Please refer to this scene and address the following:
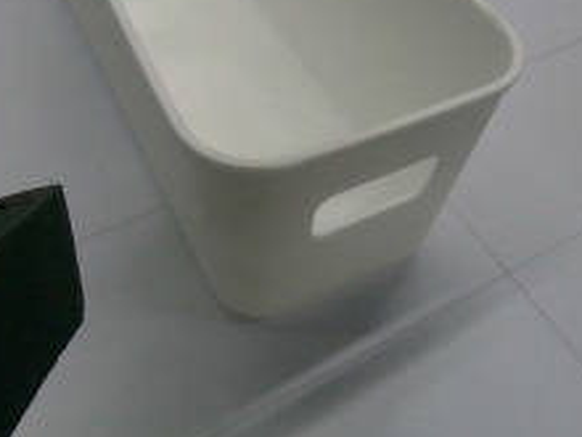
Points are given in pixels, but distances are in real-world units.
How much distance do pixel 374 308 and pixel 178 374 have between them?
7.4 centimetres

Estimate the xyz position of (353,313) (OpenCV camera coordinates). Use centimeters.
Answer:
(2.3, 3.5, 21.1)

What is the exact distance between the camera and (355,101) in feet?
0.814

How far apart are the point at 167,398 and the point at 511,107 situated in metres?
0.207

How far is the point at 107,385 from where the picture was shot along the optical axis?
192 mm

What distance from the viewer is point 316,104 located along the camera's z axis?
0.270 metres

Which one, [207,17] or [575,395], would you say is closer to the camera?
[575,395]

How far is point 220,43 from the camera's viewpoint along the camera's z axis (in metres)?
0.293

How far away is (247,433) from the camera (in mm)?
184

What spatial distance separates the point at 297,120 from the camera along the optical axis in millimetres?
264

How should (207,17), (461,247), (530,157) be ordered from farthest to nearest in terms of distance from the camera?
(207,17) → (530,157) → (461,247)

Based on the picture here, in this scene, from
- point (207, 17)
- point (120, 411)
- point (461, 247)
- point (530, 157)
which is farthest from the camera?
point (207, 17)

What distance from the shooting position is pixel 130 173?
0.803 feet

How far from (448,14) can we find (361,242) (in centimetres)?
7.5

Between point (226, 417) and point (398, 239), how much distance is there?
0.084m

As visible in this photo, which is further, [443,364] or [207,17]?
[207,17]

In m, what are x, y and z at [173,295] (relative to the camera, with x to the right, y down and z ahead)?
(-0.043, 0.029, 0.212)

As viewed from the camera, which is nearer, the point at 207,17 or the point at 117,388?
the point at 117,388

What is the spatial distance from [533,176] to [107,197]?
18.3cm

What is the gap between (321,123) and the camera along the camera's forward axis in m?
0.264

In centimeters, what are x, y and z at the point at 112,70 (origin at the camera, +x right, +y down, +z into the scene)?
(-6.5, -5.4, 21.7)

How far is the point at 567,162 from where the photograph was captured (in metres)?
0.259

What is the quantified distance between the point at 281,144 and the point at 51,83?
4.41 inches
